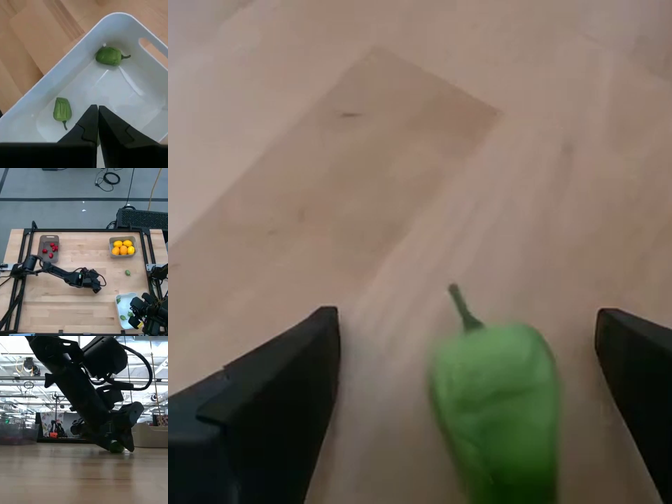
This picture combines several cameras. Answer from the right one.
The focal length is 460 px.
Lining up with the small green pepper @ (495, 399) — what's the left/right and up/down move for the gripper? right: 5mm, down: 8mm
